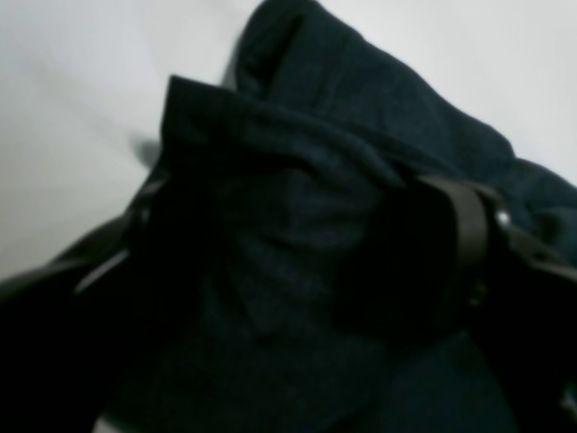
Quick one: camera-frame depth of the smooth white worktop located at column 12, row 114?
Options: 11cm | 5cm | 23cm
11cm
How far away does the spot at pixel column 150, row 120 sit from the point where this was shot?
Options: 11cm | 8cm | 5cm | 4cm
11cm
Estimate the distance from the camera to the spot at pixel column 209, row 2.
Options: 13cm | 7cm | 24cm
13cm
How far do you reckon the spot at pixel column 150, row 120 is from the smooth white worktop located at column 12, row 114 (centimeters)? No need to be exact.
4cm
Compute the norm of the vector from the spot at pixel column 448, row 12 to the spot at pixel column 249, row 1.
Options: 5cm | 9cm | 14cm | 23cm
9cm
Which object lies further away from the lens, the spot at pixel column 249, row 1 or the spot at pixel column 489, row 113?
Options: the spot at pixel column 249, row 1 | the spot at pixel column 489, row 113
the spot at pixel column 489, row 113
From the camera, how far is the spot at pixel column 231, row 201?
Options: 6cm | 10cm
10cm
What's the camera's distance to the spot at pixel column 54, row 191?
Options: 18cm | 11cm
11cm
